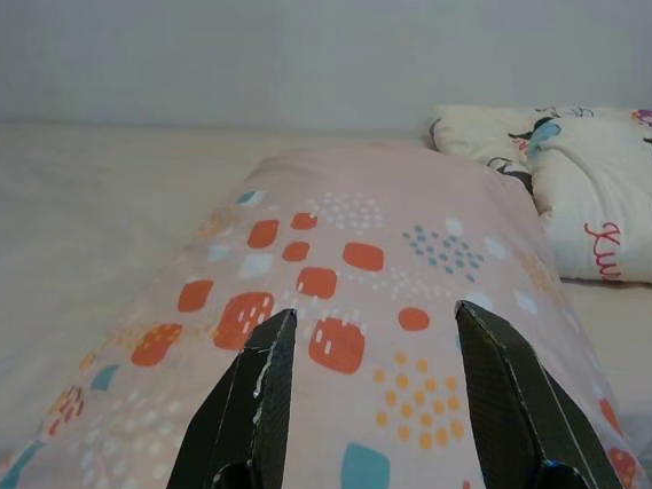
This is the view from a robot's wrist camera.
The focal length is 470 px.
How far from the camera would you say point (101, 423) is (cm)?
26.9 centimeters
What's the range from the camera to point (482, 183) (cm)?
48.5 centimeters
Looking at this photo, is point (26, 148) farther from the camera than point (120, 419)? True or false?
True
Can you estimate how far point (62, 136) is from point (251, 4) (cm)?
47.8 centimeters
